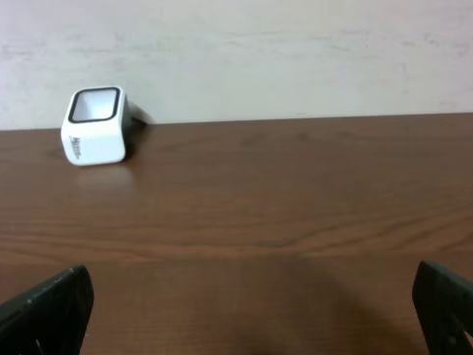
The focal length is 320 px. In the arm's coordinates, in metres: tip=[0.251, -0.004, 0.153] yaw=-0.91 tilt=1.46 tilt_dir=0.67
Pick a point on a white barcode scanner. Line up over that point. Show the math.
White barcode scanner: pixel (97, 123)
Going straight down, the gripper lands: below the picture
Error right in the picture: about -0.232 m
Error up in the picture: about 0.376 m
Picture right, in the arm's axes = (cos(yaw), sin(yaw)) = (cos(-0.91), sin(-0.91)) = (0.614, -0.790)
Picture up, in the arm's axes = (-sin(yaw), cos(yaw)) = (0.790, 0.614)
Move = error right * picture right + error up * picture up = -0.232 * (0.614, -0.790) + 0.376 * (0.790, 0.614) = (0.155, 0.414) m
Target = tip + move = (0.251, -0.004) + (0.155, 0.414) = (0.406, 0.410) m
Distance to move = sqrt(0.155^2 + 0.414^2) = 0.442 m
Lined up before moving (within 0.02 m)? 0.442 >= 0.02, so no
